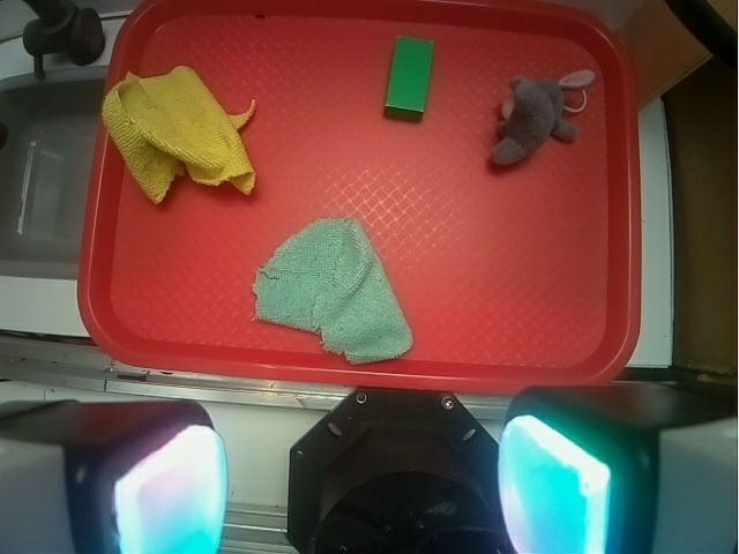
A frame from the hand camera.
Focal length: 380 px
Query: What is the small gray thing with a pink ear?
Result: A plush toy animal
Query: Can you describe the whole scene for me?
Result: A red tray holds a yellow cloth, a pale green cloth, a green block and a small gray plush animal. A gray sink with a dark faucet is to the left of the tray. Black gripper parts with glowing lights show at the bottom of the view.
Query: Tell me the distance between the pale blue-gray rag at <335, 289> and the gray animal at <531, 117>. I need it in cm.
Result: roughly 18.5 centimetres
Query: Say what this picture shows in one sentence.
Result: It shows a red tray with two cloths, a green block and a gray plush toy on it, seen from above a gripper.
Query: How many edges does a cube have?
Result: Twelve
Query: What's the distance from my viewpoint to the pale blue-gray rag at <335, 289>, in cm?
Result: roughly 28.0 centimetres
Query: Say how far the crumpled yellow cloth at <174, 132> is from the green block at <410, 77>. I need it in cm.
Result: roughly 18.2 centimetres
